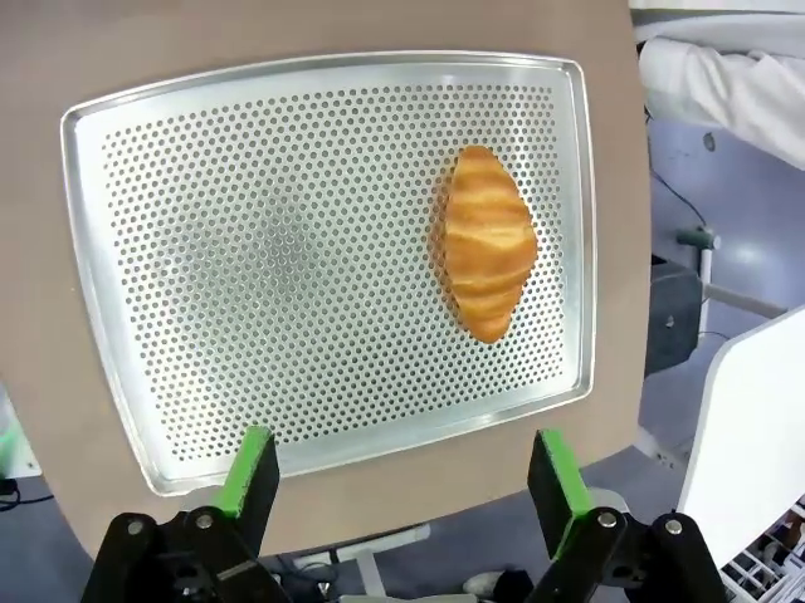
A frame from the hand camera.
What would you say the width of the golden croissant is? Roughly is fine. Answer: 67 mm
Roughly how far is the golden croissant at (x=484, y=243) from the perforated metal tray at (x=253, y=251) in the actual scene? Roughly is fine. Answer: 159 mm
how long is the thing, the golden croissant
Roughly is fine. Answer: 141 mm
